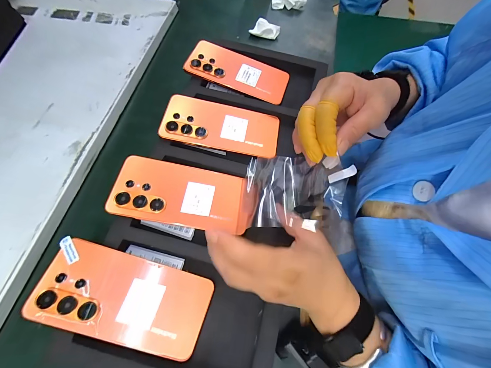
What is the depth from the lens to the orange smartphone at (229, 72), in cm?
40.5
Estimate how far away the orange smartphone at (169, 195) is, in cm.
30.2
